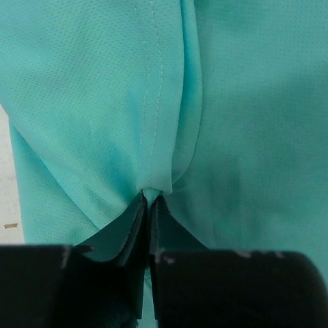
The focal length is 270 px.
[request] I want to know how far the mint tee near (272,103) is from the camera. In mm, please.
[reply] approx. 126 mm
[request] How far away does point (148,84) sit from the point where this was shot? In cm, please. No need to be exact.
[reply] approx. 13 cm
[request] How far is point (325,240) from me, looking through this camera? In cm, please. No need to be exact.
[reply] approx. 13 cm
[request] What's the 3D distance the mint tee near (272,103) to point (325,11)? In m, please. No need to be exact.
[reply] approx. 0.04 m
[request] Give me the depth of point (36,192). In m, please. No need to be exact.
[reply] approx. 0.16 m
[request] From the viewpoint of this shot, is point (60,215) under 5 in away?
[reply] no
